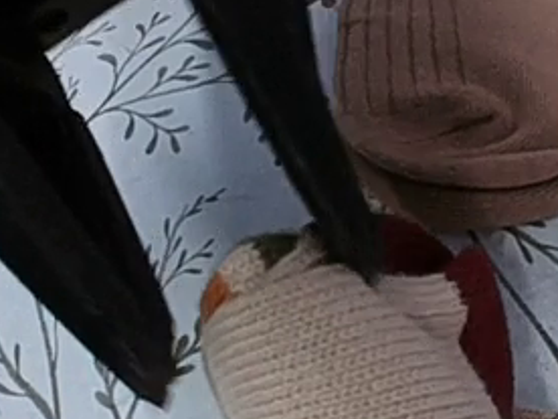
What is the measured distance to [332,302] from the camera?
9.2 centimetres

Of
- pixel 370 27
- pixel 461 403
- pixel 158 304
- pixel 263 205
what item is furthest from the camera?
pixel 370 27

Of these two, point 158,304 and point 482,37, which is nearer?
point 158,304

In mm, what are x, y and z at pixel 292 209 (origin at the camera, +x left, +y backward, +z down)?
(-3, -178, 0)

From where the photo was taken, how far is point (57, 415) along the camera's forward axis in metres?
0.155

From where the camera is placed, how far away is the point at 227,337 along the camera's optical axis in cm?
9.5

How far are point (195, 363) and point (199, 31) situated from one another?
12.5 cm

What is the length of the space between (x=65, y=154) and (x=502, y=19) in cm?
13.9

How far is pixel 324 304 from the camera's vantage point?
92 mm

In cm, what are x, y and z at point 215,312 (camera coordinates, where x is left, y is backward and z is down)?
(0.9, -9.8, 1.5)

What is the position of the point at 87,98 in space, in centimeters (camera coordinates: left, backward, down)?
(6.5, -22.6, -3.8)

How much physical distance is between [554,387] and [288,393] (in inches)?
2.90

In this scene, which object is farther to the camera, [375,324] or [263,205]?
[263,205]

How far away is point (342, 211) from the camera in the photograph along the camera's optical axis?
3.61 inches

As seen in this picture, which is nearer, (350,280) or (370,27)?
(350,280)

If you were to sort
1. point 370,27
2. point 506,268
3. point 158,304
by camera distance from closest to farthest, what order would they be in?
point 158,304 → point 506,268 → point 370,27

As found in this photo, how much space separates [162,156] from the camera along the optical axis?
0.655ft

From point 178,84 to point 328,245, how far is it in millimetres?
138

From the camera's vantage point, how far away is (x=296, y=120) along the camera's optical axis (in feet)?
0.287

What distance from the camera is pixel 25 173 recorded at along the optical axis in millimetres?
92

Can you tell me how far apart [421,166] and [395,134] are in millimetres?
20

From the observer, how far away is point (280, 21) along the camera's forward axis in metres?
0.084

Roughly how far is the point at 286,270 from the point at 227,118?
0.381 ft
